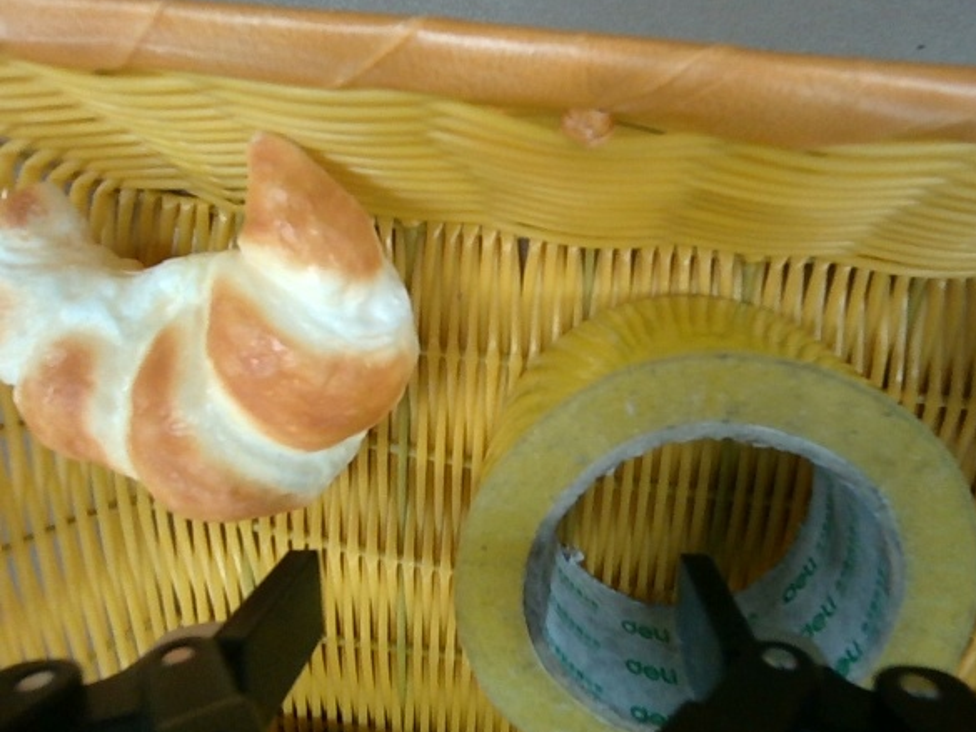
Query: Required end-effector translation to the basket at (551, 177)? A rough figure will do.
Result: 1 centimeter to the right; 10 centimeters up; 3 centimeters back.
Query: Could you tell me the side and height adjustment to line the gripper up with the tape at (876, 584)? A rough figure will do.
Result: 9 centimeters to the right; 1 centimeter up.
